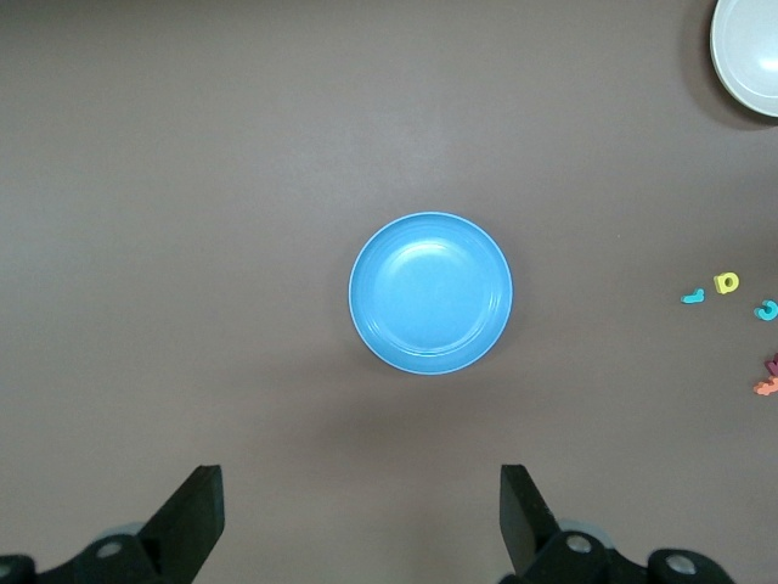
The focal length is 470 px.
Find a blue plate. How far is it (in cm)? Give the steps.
Pixel: (430, 288)
Opposite edges: (372, 351), (488, 236)
Apparent size = √((488 - 372)² + (351 - 236)²) = 163 px
True size ≈ 19.7 cm
Distance from the camera = focal length · true size / apparent size = 470 · 19.7 / 163 = 56.8 cm
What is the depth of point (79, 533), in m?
0.630
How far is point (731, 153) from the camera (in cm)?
57.1
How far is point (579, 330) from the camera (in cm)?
59.8
